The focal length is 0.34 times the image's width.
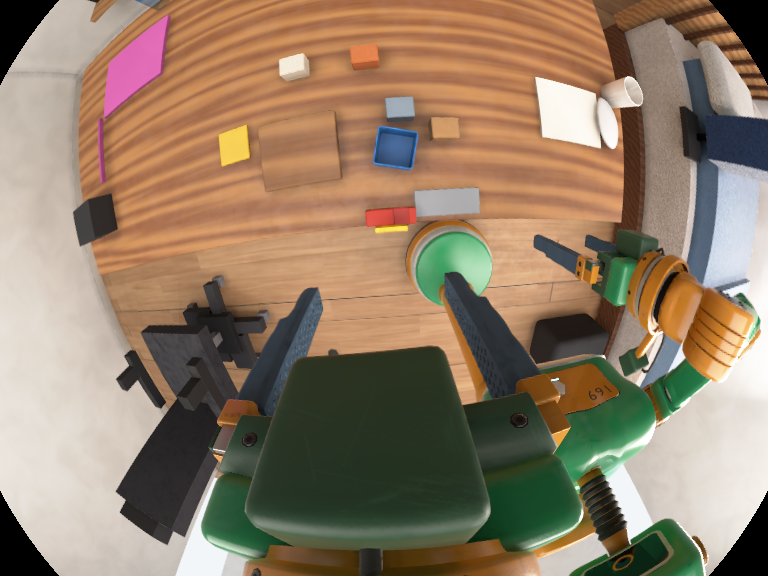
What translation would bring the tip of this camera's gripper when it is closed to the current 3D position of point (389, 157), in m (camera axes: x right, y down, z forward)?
(0.011, -0.247, 0.281)

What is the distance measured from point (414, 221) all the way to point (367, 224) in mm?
90

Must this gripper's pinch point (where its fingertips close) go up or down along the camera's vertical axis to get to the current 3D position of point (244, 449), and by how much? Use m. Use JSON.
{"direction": "down", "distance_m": 0.038}

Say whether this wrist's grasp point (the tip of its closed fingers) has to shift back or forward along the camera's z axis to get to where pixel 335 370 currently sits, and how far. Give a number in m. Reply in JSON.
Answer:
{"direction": "back", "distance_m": 0.123}

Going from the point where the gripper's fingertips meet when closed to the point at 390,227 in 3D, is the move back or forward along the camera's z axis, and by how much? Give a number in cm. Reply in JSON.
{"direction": "forward", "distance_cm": 27.5}

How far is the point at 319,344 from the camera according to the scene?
5.002 feet

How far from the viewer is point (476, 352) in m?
0.107

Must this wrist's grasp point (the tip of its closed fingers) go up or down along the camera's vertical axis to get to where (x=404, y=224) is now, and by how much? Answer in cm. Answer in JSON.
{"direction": "up", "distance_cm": 11.5}

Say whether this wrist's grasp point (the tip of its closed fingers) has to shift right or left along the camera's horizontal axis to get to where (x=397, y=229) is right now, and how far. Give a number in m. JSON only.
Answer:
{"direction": "right", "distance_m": 0.024}

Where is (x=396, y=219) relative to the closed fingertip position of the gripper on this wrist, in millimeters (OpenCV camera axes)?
(25, -131, 312)

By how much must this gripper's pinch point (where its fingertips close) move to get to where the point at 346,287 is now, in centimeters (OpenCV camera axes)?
(-19.6, -0.5, 120.2)

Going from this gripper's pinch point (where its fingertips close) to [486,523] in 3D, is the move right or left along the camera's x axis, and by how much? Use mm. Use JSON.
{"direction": "right", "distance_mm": 19}

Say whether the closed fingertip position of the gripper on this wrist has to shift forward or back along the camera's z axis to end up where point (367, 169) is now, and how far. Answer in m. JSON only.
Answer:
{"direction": "forward", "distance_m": 0.294}

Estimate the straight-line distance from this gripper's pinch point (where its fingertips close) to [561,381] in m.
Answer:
0.332

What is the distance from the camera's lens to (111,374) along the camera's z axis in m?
1.388

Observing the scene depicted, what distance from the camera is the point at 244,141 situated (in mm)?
427

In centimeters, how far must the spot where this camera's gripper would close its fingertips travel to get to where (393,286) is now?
119.5

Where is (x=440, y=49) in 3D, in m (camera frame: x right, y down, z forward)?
(0.111, -0.467, 0.354)

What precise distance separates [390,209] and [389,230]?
0.188ft

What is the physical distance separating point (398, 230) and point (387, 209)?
0.060 meters
